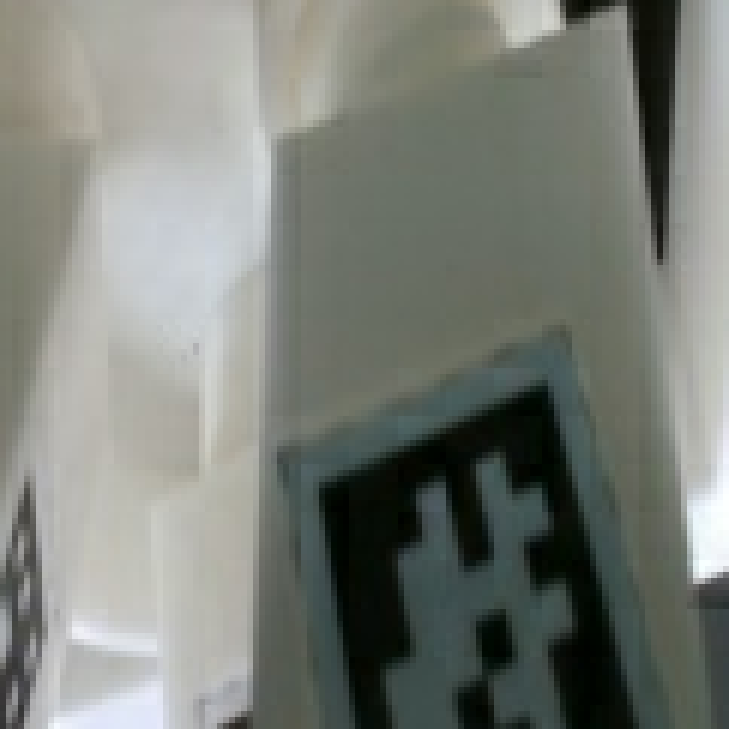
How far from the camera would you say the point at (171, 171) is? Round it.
around 15 cm
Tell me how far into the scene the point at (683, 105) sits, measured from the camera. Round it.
around 15 cm
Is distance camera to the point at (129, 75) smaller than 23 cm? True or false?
true
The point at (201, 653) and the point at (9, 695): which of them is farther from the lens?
the point at (201, 653)
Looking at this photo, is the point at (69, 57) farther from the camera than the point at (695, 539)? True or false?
false
